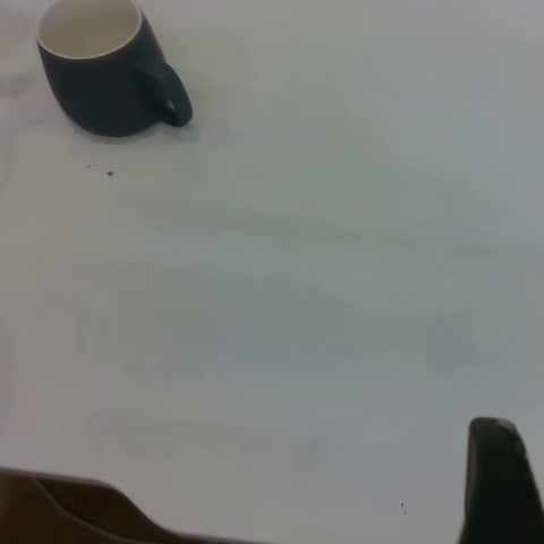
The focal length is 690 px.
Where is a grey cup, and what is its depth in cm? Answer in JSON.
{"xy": [96, 85], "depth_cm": 52.9}
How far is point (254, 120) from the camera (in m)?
0.60
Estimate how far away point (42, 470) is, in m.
0.45
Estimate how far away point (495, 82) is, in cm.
62.3
